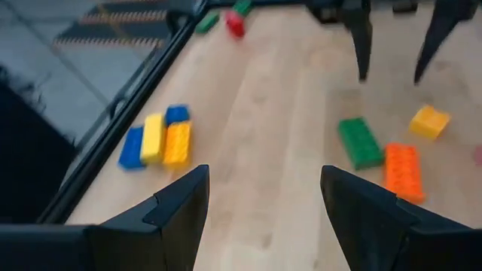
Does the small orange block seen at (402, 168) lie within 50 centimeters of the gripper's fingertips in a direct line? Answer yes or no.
yes
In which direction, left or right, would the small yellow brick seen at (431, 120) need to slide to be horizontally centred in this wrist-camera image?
left
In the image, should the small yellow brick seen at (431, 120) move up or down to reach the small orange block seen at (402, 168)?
down
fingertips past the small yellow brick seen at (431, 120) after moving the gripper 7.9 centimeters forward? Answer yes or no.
no
